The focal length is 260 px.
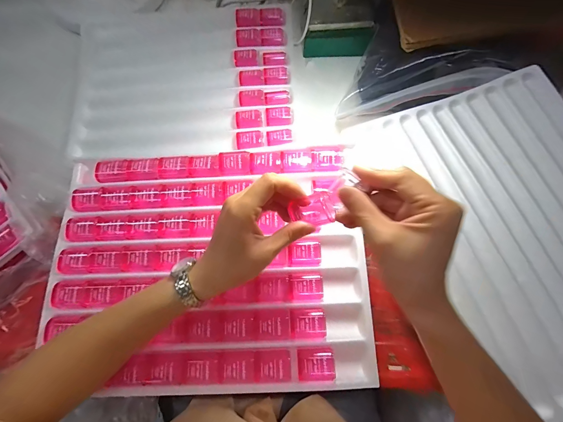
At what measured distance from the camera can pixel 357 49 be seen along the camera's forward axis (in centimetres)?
49.3

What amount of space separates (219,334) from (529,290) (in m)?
0.362

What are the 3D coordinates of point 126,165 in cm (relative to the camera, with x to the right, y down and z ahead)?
(-21.4, -6.3, 36.6)

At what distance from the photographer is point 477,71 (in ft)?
1.295

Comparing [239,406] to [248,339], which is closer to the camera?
[248,339]

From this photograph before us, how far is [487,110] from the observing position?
382 millimetres

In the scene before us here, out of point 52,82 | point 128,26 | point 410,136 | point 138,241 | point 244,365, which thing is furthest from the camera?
point 52,82

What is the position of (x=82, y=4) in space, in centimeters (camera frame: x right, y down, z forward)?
(-38.0, -39.4, 50.7)

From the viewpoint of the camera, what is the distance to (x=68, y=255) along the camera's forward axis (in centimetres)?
33.3

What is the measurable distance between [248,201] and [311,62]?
39.1cm

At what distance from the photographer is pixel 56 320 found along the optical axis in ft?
1.036

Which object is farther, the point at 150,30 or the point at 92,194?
the point at 150,30

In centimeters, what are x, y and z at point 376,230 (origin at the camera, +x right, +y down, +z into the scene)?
(7.1, 1.5, 19.5)

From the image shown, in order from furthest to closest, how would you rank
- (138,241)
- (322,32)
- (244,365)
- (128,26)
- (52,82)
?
(52,82) → (128,26) → (322,32) → (138,241) → (244,365)

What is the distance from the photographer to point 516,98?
379 millimetres

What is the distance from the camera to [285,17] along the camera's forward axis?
0.494 m

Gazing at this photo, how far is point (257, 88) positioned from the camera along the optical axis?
0.460 metres

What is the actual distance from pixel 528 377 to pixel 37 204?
2.201 ft

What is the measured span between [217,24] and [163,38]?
11.3cm

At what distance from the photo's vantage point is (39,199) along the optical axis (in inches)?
15.72

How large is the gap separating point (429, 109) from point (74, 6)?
669 mm

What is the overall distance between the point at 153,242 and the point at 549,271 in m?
0.479

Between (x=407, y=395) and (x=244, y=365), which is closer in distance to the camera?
(x=244, y=365)
